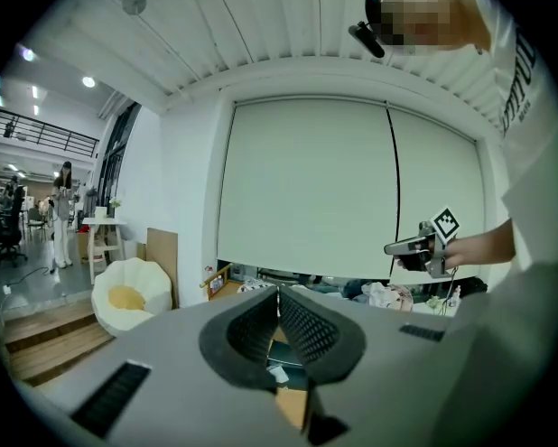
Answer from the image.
The depth of point column 209, row 115 is 1.2 m.
From the lens, point column 178, row 127 is about 1.3 m away.
The camera is separated from point column 378, row 240 by 1.1 m.
Point column 228, row 113 sits 1.3 m from the camera.
Between point column 272, row 162 and point column 228, row 113, the distance is 0.9 m.
The straight-line distance between point column 378, row 240 and point column 252, row 268 is 1.7 m.
Point column 302, row 116 sits 1.2 m from the camera.
In the real scene, point column 178, row 127 and point column 209, row 115 are separated by 0.5 m, point to point.
